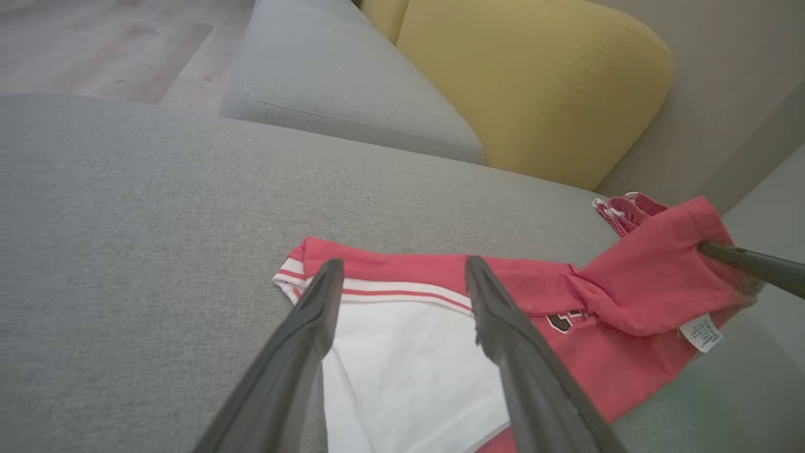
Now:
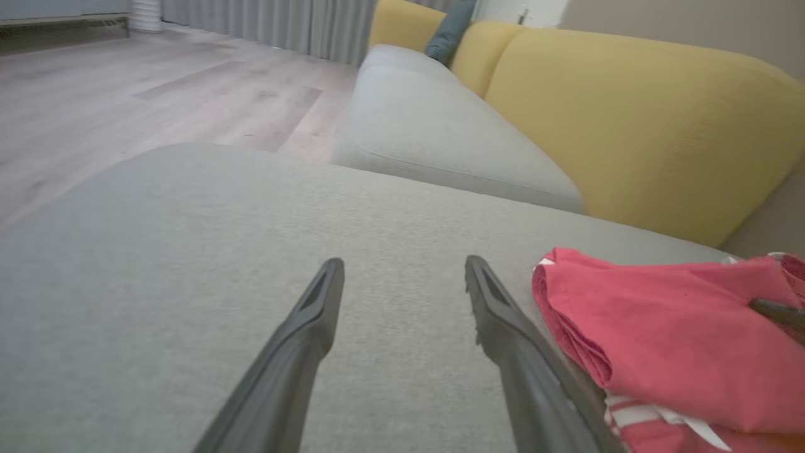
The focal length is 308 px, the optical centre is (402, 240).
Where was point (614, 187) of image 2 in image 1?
[511, 136]
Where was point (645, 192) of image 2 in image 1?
[536, 141]
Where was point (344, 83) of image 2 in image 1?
[240, 18]
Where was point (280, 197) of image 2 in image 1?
[140, 155]
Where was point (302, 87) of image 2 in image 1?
[187, 22]
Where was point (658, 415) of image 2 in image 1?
hidden
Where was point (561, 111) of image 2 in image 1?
[467, 60]
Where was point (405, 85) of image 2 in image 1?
[306, 23]
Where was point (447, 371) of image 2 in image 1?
hidden
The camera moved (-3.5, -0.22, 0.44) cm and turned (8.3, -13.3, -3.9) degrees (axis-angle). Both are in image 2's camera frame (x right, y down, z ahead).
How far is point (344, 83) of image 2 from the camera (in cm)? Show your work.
In image 1: (240, 18)
Lens distortion: too large to triangulate
Depth ≈ 249.7 cm
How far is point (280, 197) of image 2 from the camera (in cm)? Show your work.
In image 1: (140, 155)
Lens distortion: too large to triangulate
Depth ≈ 30.9 cm
